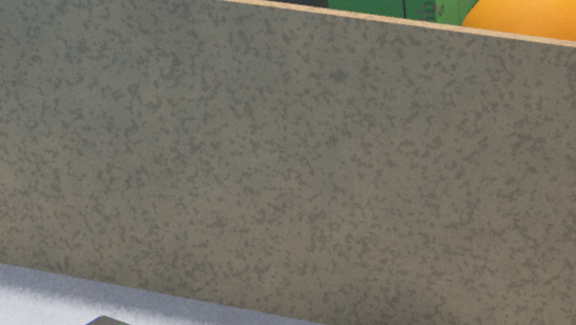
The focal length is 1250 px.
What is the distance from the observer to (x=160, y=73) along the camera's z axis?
0.65 metres

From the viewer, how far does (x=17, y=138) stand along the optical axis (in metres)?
0.69

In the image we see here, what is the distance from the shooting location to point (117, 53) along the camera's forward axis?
64.8cm

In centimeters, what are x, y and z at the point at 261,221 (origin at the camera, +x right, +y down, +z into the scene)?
(-1.4, 3.1, 65.7)

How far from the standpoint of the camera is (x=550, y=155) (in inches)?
23.45

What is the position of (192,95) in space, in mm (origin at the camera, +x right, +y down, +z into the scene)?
(-49, -35, 643)

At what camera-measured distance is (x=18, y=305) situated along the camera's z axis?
2.208ft

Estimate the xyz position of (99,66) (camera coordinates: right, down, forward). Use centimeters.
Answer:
(-9.8, -5.0, 65.4)

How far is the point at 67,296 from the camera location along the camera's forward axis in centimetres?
68.5

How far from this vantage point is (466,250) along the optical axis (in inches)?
24.67

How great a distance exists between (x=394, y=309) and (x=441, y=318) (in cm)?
2.5

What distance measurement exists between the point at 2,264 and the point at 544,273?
30.7 cm

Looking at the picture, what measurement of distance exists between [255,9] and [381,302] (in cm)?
16.6

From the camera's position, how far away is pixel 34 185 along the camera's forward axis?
69.2cm

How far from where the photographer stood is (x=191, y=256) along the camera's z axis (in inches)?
26.67
